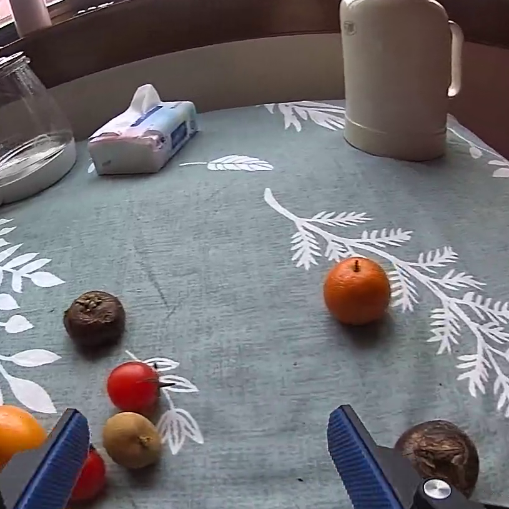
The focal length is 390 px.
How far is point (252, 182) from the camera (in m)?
0.339
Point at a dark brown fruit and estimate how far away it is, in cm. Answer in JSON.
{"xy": [438, 449], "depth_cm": 12.7}
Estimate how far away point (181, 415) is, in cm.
19.2
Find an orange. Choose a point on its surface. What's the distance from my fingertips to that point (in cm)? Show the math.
Where the fingertips would meet: pixel (211, 416), depth ≈ 12.9 cm
Orange: pixel (355, 288), depth ≈ 19.5 cm
Forward = object depth - fingertip depth = 19.5 - 12.9 = 6.6 cm
Right of the fingertips ≈ 7.8 cm
Down from the fingertips ≈ -4.8 cm
Distance = √(forward² + right² + down²) = √(6.6² + 7.8² + (-4.8)²) = 11.3 cm
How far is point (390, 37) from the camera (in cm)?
26.9
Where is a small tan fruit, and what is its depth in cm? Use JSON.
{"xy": [133, 443], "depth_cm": 16.5}
